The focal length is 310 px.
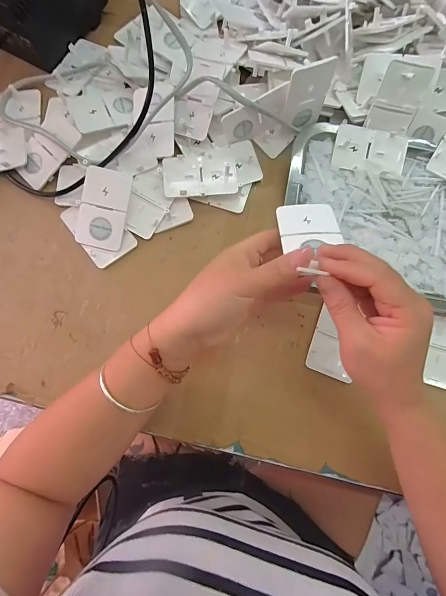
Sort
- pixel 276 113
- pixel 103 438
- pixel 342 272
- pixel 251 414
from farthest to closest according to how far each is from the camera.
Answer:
1. pixel 276 113
2. pixel 251 414
3. pixel 103 438
4. pixel 342 272

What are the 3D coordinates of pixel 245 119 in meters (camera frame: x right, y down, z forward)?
(0.026, -0.206, 0.353)

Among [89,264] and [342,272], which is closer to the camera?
[342,272]

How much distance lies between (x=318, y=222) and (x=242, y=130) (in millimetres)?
173

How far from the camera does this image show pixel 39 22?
0.360 meters

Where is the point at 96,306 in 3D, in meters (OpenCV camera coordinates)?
(-0.140, 0.009, 0.339)

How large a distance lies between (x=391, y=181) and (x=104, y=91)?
1.260 feet

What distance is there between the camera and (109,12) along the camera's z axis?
0.439 m

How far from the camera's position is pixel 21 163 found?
0.362 metres

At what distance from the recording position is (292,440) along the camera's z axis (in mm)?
322

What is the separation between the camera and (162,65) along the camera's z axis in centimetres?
39.7

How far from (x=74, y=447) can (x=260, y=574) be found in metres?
0.169

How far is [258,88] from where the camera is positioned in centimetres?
38.4

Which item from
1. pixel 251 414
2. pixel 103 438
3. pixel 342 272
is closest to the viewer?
pixel 342 272

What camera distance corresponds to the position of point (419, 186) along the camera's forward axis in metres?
0.379

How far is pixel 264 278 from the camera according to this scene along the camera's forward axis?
0.777 feet

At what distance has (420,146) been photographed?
1.275 ft

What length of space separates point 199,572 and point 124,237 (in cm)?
30.3

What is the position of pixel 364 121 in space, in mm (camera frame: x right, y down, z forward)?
(175, -219, 382)

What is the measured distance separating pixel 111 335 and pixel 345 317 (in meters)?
0.237

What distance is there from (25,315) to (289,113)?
37.6 cm

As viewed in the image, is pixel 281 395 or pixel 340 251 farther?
pixel 281 395

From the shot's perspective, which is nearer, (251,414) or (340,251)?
(340,251)
